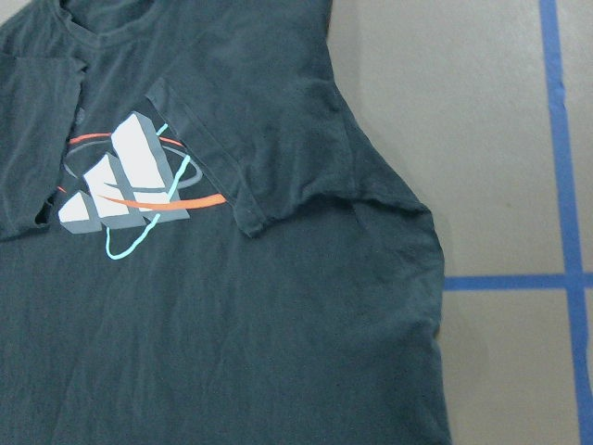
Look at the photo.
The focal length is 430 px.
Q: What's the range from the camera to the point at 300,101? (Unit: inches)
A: Somewhere near 13.1 inches.
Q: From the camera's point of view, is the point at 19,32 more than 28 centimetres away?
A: yes
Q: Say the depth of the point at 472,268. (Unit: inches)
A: Estimated at 11.5 inches.
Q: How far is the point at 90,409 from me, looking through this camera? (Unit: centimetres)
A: I'd estimate 40.4 centimetres.
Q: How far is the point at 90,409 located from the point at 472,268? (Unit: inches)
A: That's roughly 14.3 inches.
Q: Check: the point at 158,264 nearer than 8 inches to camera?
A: no
